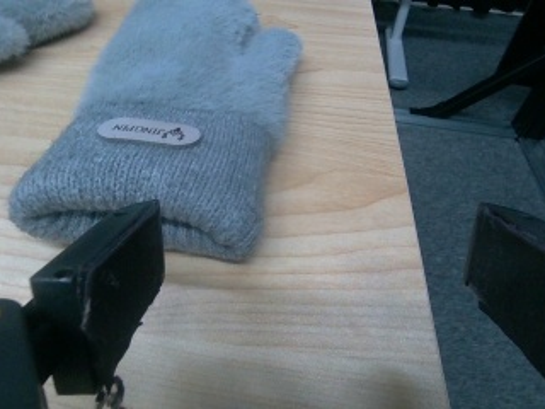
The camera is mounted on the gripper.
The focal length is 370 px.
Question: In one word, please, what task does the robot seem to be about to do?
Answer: Grasping

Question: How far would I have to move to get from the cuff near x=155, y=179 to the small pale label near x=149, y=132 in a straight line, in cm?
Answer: roughly 2.4 cm

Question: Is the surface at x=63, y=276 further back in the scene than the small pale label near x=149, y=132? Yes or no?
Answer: no

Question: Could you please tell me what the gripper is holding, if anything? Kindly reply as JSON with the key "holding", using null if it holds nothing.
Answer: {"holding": null}

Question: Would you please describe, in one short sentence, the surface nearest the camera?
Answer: It is a light wood-grain tabletop.

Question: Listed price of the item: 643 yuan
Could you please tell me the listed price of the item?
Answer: 643 yuan

